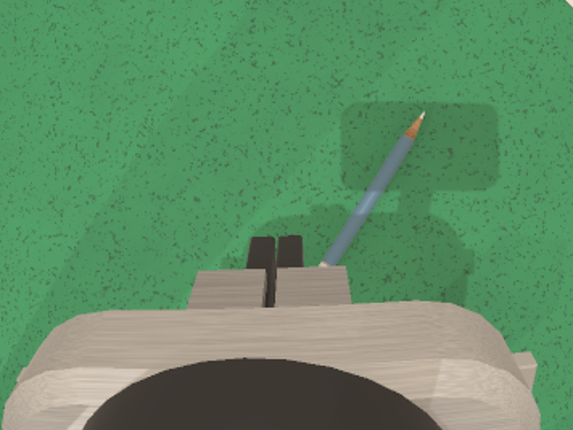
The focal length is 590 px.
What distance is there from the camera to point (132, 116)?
304 millimetres

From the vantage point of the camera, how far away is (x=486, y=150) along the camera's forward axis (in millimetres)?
285

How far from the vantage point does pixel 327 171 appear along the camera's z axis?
0.963ft

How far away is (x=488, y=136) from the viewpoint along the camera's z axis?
285 millimetres

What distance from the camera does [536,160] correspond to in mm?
282

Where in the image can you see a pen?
[372,195]
